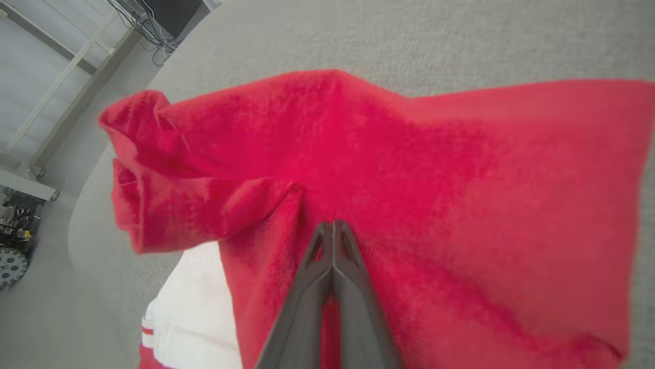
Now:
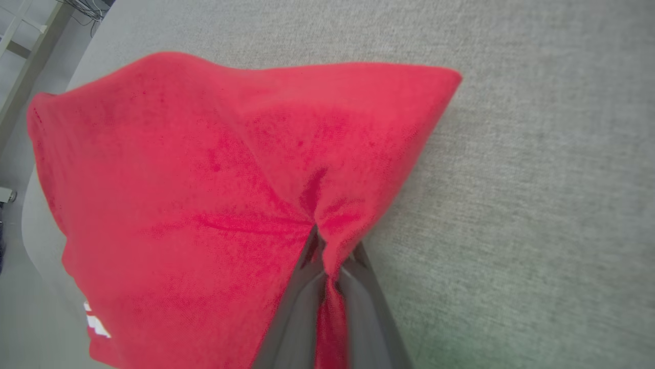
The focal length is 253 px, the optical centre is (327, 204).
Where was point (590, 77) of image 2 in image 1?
out of view
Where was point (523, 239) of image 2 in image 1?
out of view
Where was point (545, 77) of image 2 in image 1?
out of view
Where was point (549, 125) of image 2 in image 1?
out of view
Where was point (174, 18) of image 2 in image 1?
[264, 45]
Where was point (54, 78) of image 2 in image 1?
[113, 93]
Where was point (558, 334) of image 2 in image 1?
out of view
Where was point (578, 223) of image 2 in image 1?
out of view
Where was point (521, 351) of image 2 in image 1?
out of view
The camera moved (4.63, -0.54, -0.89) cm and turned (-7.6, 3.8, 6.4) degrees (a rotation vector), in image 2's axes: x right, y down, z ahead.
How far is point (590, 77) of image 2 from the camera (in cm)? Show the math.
Match in image 1: out of view, so can't triangulate
Estimated depth ≈ 7.9 cm
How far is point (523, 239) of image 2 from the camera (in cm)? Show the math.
Match in image 1: out of view, so can't triangulate
Estimated depth ≈ 7.8 cm
